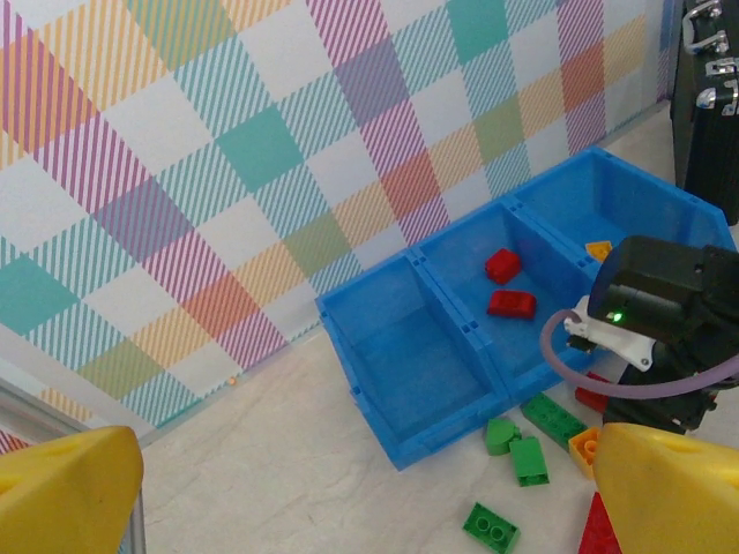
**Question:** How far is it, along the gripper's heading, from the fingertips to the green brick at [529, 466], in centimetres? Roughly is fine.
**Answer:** ~27cm

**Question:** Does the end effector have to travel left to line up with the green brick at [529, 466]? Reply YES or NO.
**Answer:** NO

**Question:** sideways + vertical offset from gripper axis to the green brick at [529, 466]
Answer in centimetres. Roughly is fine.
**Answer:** 17cm right and 31cm down

